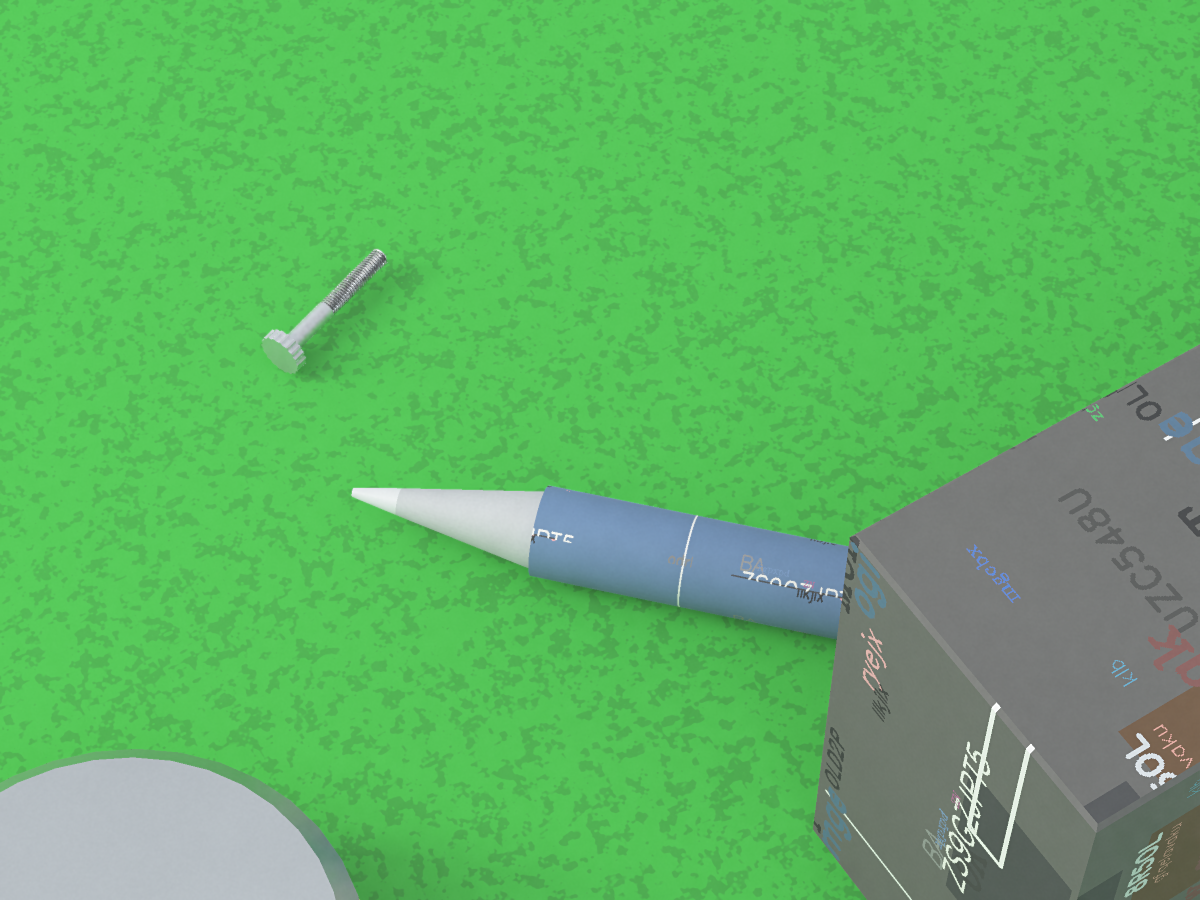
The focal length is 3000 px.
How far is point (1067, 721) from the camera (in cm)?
45.0
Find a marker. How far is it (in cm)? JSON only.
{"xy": [640, 551], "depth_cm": 56.5}
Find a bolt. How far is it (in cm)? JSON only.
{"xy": [293, 342], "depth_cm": 60.3}
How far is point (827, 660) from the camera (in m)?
0.570
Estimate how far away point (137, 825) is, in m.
0.510
